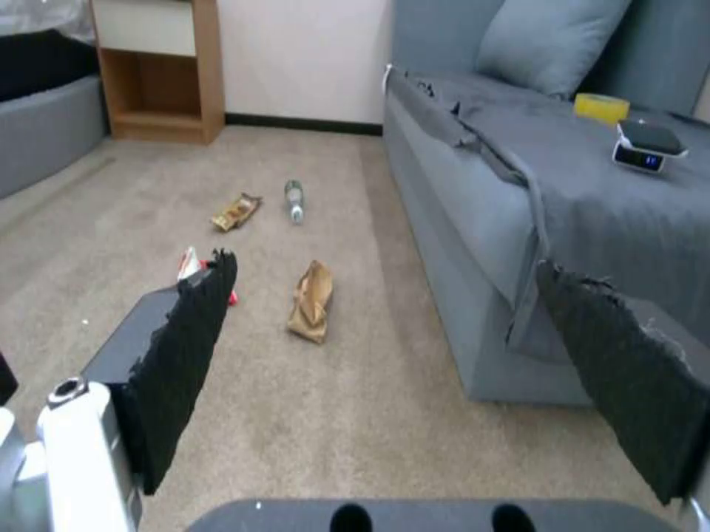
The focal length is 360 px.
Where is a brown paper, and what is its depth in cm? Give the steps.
Location: (312, 302)
Edges: (304, 338), (320, 262)
Span in pixels = √((320 - 304)² + (338 - 262)²) = 78 px
True span ≈ 16.1 cm
Depth = focal length × true span / span in pixels = 360 × 16.1 / 78 = 74.3 cm
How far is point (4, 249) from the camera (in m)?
0.865
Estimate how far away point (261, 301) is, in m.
0.805
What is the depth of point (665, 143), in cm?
56.9
